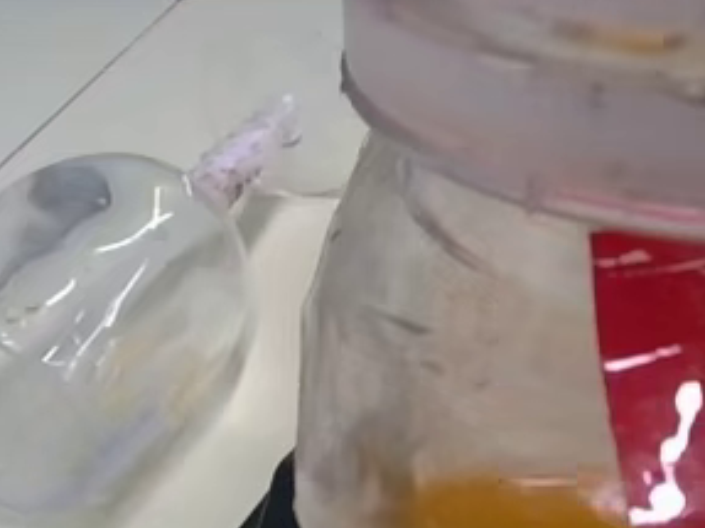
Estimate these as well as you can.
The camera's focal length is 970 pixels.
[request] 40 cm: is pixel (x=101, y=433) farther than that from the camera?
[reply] No.
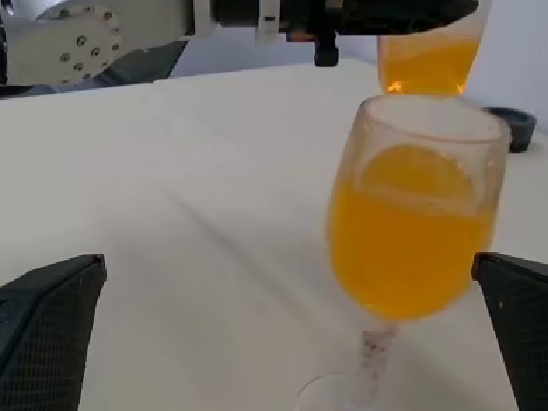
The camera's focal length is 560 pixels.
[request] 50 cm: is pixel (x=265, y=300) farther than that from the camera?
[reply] No.
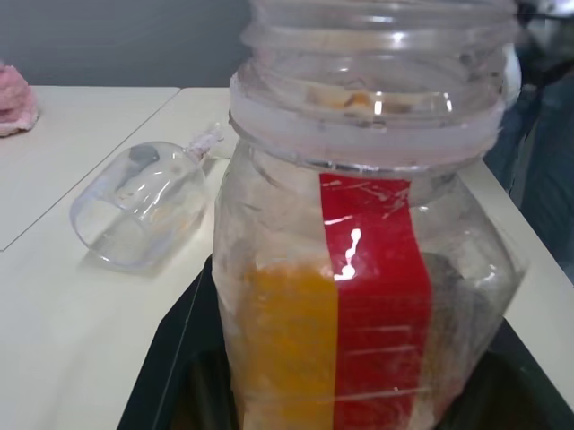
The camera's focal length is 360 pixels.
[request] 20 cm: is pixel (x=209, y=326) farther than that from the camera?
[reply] No.
